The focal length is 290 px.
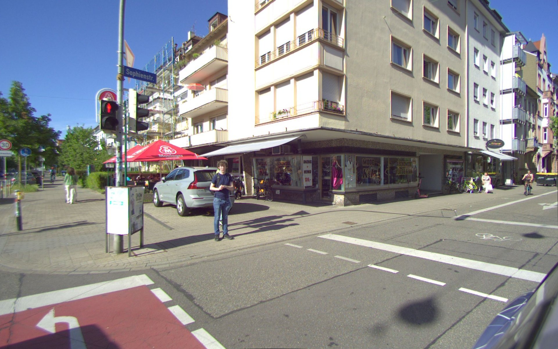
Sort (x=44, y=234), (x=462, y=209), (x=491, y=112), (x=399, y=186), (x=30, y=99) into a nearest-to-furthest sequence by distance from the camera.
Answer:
(x=44, y=234) → (x=462, y=209) → (x=399, y=186) → (x=30, y=99) → (x=491, y=112)

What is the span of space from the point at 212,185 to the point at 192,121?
20126mm

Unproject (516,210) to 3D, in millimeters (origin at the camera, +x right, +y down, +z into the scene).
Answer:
(9353, 1454, 11171)

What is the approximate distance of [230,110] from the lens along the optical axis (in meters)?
16.9

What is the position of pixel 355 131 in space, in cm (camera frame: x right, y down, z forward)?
(305, -146, 1095)

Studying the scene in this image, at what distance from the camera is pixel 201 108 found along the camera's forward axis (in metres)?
21.7

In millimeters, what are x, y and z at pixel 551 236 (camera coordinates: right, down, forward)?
(6334, 1434, 6616)

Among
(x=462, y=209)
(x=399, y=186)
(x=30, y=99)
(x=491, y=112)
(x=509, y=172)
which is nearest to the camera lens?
(x=462, y=209)

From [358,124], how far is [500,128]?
2256 cm

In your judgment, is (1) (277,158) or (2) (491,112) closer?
(1) (277,158)

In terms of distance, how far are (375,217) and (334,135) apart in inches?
158

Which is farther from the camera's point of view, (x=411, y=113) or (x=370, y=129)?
(x=411, y=113)

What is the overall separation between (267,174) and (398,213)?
8.06m

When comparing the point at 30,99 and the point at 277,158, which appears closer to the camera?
the point at 277,158

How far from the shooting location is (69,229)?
25.5 ft

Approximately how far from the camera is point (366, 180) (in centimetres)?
1477

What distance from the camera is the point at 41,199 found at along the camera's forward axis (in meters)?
15.1

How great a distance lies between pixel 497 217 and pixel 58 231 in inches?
509

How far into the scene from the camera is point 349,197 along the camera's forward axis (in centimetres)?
1259

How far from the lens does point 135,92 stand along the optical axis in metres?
5.70

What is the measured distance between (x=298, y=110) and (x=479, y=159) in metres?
19.7

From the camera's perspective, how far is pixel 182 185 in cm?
973

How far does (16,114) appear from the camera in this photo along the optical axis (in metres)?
20.9
